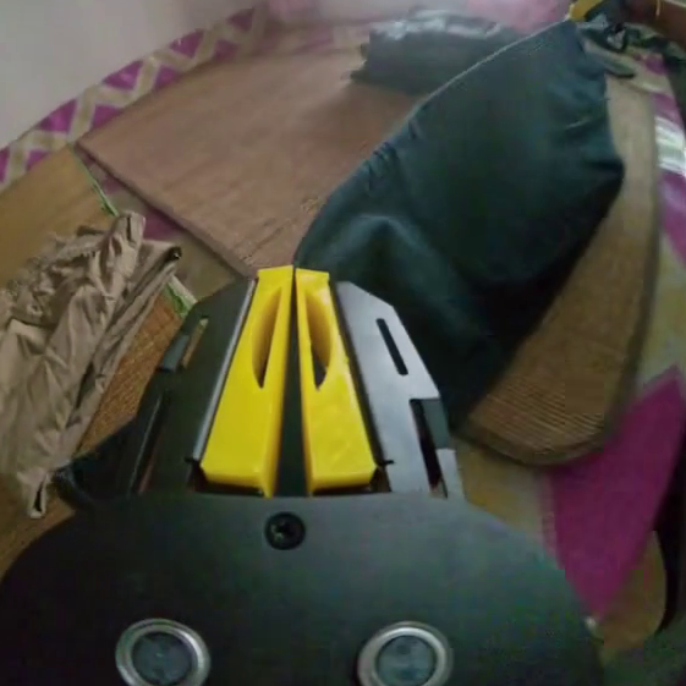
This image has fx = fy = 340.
Q: How far into the scene is the spot at pixel (272, 157), counting from the camera? Report lengths in mm.
A: Around 689 mm.
Q: From the camera, how far is the spot at pixel (446, 5)? Report lengths in mm.
A: Around 1159 mm.
Q: which one closer to camera, the spot at pixel (69, 65) or the spot at pixel (113, 341)?
A: The spot at pixel (113, 341).
Q: delta depth the spot at pixel (21, 184) vs the spot at pixel (40, 437)? Report lengths in mm.
A: Around 741 mm.
